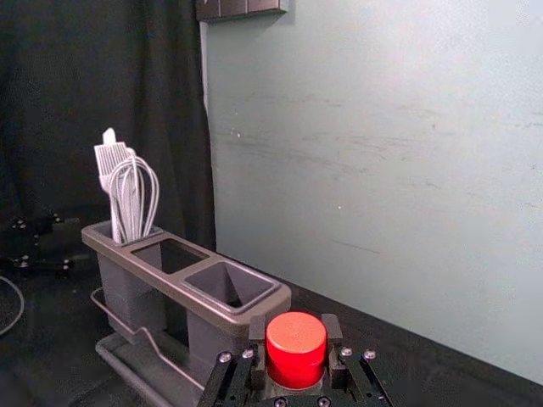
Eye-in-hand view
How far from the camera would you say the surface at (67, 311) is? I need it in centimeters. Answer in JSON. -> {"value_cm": 46.8}
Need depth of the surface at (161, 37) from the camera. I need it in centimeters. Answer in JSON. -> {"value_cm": 85.5}
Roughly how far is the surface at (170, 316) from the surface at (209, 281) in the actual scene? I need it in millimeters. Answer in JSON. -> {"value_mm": 202}
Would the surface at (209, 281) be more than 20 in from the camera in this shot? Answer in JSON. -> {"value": false}
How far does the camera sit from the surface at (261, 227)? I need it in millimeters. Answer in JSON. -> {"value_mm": 971}
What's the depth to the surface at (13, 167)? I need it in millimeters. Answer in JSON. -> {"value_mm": 753}
